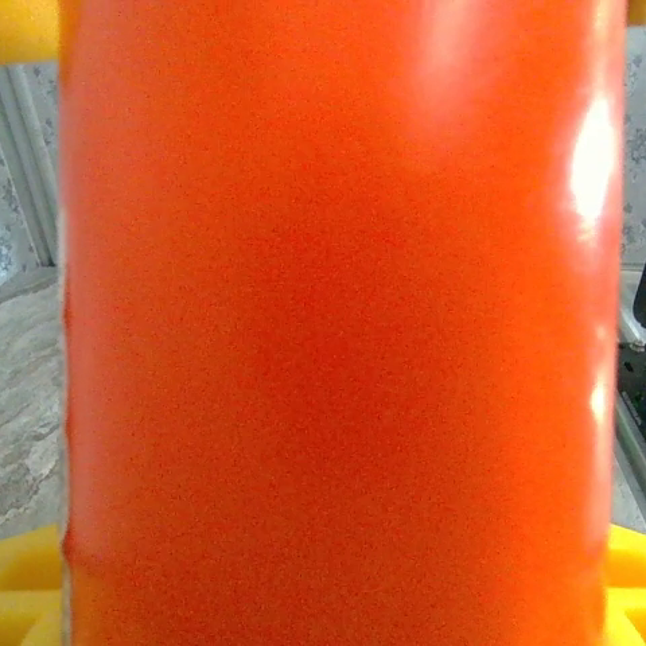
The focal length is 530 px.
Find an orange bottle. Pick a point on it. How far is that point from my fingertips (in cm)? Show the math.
Where the fingertips would meet: at (331, 522), depth ≈ 9.3 cm
Orange bottle: at (342, 209), depth ≈ 4.5 cm
Forward = object depth − fingertip depth = 4.5 − 9.3 = -4.8 cm
Right of the fingertips ≈ 0.0 cm
Down from the fingertips ≈ -4.5 cm
Total distance = √(forward² + right² + down²) = √((-4.8)² + 0.0² + (-4.5)²) = 6.6 cm
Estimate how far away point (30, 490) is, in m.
0.409
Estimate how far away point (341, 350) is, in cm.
4.6
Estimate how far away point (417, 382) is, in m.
0.046
